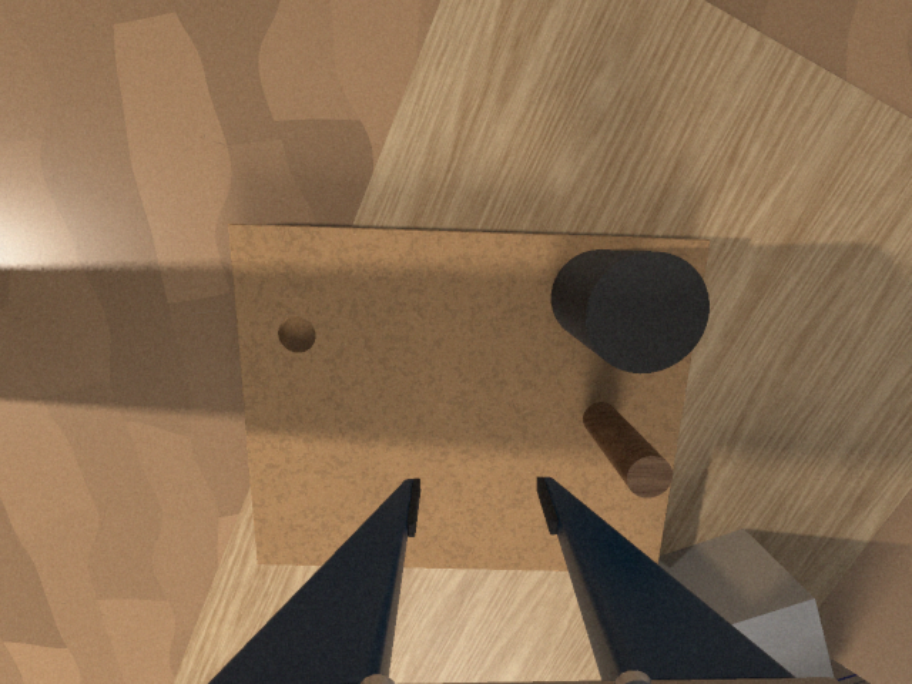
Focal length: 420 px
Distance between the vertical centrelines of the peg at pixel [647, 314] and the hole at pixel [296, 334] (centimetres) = 14
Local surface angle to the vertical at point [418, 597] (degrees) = 90
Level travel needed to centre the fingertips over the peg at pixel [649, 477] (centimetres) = 7
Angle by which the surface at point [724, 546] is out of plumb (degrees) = 0
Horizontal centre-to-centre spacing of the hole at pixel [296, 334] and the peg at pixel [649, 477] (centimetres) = 15
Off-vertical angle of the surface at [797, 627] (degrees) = 90
